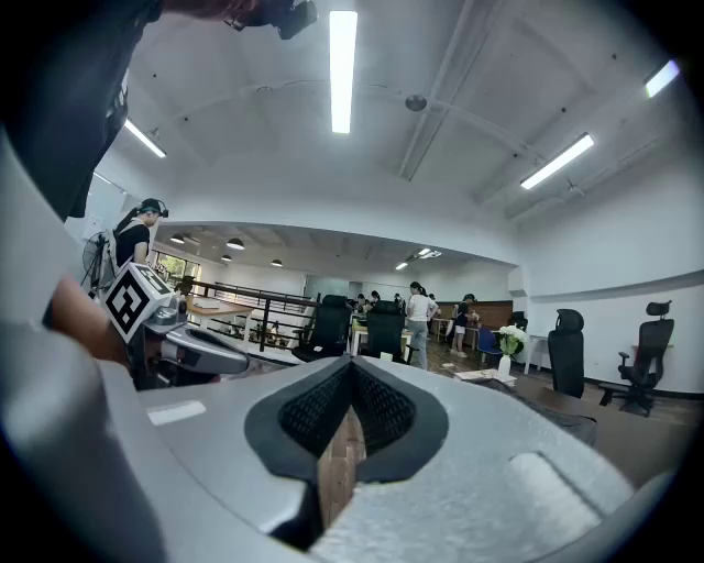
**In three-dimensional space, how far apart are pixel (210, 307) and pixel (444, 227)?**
~345 centimeters

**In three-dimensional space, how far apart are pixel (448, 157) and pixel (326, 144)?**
~187 centimeters

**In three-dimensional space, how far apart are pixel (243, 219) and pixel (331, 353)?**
~231 centimeters

